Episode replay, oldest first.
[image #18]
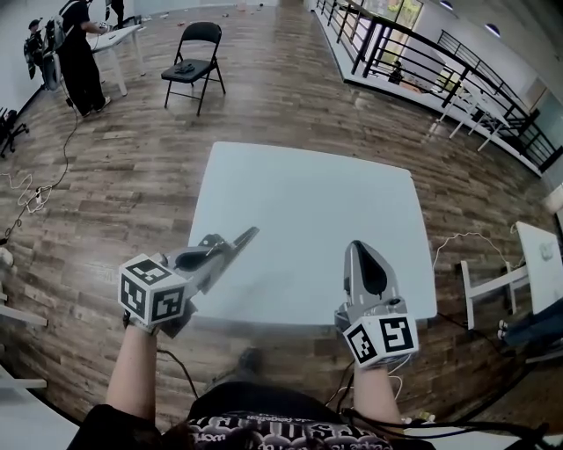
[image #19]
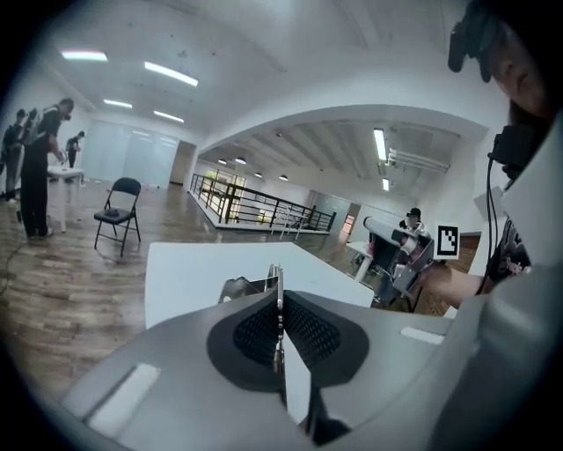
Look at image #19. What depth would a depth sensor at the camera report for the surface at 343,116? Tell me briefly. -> The depth is 1134 mm.
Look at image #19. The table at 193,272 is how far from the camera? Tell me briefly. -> Roughly 361 mm from the viewpoint.
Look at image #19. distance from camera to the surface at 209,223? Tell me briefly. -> The camera is 2706 mm from the surface at 209,223.
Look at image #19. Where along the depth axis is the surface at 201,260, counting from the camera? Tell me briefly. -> The surface at 201,260 sits about 435 mm away.
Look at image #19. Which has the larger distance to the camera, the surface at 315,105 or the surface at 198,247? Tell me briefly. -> The surface at 315,105, I'd say.
